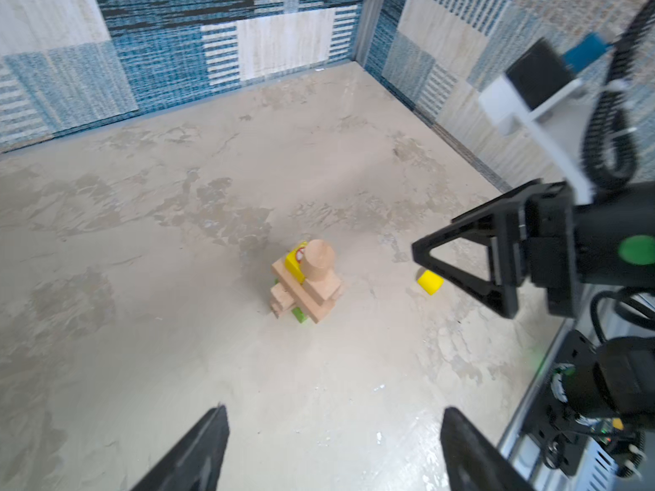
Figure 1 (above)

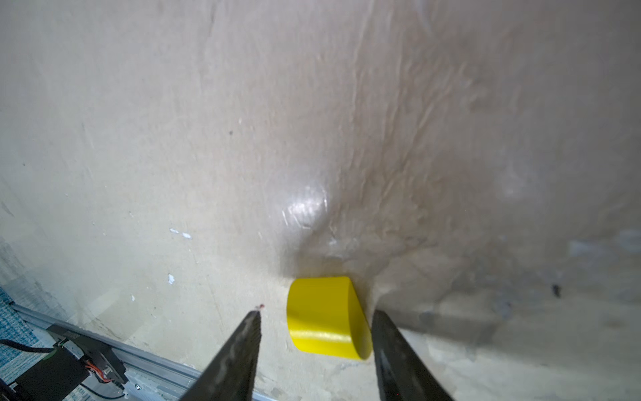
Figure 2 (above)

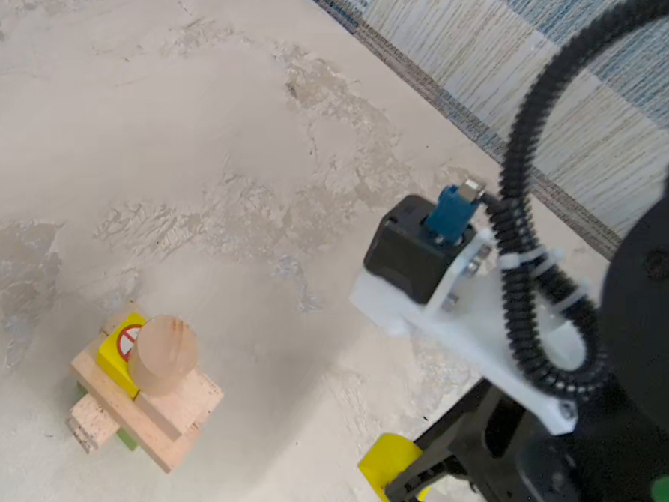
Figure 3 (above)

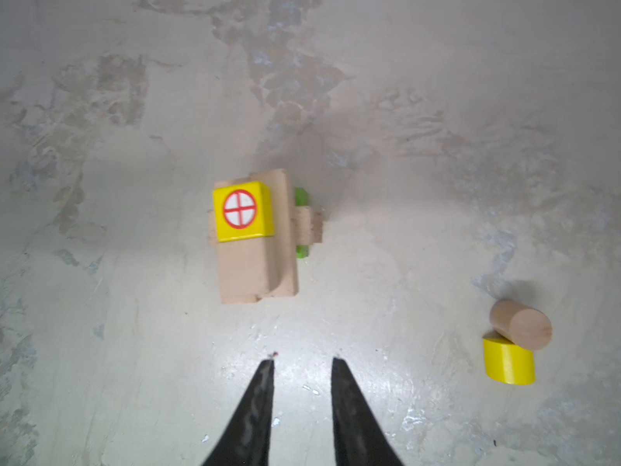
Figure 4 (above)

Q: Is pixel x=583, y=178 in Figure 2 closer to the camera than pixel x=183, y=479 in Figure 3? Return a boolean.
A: true
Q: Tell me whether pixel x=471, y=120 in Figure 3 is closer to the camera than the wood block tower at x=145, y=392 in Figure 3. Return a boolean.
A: false
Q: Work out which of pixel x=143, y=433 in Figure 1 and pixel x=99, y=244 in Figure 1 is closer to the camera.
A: pixel x=143, y=433 in Figure 1
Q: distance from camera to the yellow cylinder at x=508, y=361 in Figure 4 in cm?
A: 22
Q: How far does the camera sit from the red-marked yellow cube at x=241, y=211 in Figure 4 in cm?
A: 15
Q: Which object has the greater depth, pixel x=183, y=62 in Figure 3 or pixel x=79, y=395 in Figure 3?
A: pixel x=183, y=62 in Figure 3
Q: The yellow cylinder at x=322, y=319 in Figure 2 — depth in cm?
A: 9
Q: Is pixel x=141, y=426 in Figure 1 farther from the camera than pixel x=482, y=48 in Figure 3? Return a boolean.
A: false
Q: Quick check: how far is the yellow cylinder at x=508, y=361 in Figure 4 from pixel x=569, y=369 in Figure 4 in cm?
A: 6
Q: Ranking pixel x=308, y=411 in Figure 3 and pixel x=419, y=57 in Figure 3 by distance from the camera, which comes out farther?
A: pixel x=419, y=57 in Figure 3
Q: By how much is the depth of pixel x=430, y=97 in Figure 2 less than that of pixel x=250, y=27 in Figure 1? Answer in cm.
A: 49
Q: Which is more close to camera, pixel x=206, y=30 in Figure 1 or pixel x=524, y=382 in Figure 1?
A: pixel x=524, y=382 in Figure 1
